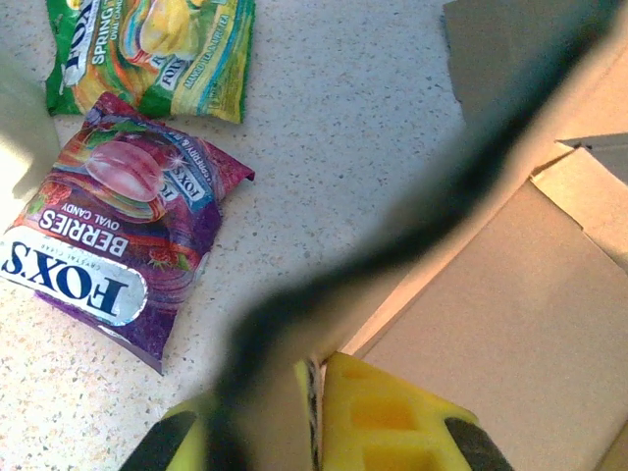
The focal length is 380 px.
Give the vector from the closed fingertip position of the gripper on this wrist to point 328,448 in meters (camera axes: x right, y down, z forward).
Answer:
(0.001, -0.003, -0.037)

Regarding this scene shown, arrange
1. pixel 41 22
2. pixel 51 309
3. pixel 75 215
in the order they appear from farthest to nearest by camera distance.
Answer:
pixel 41 22, pixel 51 309, pixel 75 215

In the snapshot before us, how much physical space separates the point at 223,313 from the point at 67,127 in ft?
0.633

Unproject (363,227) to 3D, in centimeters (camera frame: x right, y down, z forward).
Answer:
(3.4, -0.5, 26.5)

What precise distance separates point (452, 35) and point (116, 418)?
0.364 m

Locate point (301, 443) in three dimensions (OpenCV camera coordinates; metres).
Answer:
(-0.002, 0.031, 0.056)

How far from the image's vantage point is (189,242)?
247 mm

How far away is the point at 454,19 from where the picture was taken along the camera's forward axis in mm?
304

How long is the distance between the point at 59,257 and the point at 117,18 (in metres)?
0.179

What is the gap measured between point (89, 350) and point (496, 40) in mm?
363

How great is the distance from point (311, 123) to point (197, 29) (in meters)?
0.106

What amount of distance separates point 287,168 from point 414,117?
0.342 ft

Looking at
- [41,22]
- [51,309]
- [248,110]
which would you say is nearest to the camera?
[51,309]

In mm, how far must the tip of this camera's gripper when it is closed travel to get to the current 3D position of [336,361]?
12

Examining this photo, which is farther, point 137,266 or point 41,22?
point 41,22

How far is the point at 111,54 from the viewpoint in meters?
0.270

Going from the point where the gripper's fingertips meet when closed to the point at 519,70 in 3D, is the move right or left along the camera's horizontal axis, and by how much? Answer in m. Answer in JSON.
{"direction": "right", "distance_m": 0.150}

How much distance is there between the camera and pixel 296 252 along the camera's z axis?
0.855 ft

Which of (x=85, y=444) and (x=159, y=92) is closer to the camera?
(x=85, y=444)

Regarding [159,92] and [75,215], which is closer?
[75,215]

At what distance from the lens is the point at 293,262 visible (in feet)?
0.849

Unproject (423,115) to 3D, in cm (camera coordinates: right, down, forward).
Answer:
(8.3, -9.1, 29.0)

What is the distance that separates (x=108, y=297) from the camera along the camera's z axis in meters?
0.218

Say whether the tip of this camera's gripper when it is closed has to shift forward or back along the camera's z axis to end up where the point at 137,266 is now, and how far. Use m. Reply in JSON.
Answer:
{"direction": "forward", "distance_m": 0.132}

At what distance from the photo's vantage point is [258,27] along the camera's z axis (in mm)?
317

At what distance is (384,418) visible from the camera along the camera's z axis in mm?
70

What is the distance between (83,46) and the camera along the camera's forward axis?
11.02 inches
